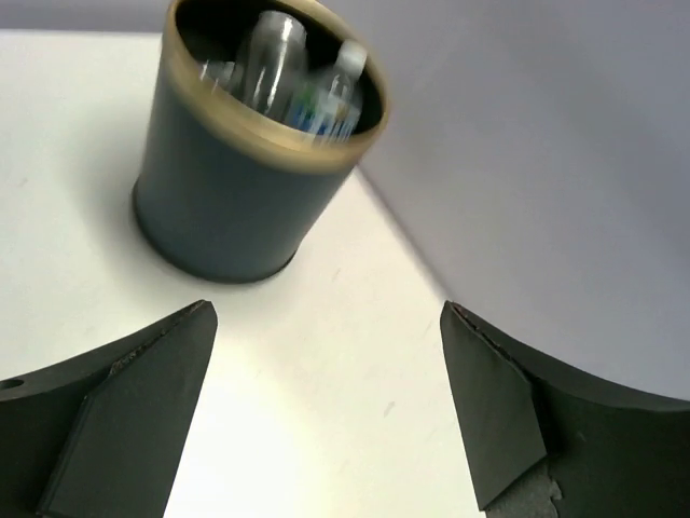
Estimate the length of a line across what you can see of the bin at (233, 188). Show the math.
True size ≈ 21.2 cm
Opposite edges: (150, 118), (359, 158)
Size in pixels = √((359 − 150)² + (158 − 118)²) = 213 px
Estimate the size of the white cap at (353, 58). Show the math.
True size ≈ 3.0 cm
Opposite edges: (340, 51), (365, 64)
Size in pixels = √((365 − 340)² + (64 − 51)²) = 28 px
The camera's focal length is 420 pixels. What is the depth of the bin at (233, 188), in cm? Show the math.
Distance from the camera = focal length × true size / size in pixels = 420 × 21.2 / 213 = 41.8 cm
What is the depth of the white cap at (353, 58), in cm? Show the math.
Distance from the camera = focal length × true size / size in pixels = 420 × 3.0 / 28 = 45.0 cm
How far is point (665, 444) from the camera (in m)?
0.049
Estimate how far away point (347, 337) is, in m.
0.575
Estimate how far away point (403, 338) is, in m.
0.617
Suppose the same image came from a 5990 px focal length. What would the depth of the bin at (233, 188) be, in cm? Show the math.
Distance from the camera = focal length × true size / size in pixels = 5990 × 21.2 / 213 = 596.2 cm
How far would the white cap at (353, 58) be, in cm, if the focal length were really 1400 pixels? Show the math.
Distance from the camera = focal length × true size / size in pixels = 1400 × 3.0 / 28 = 150.0 cm
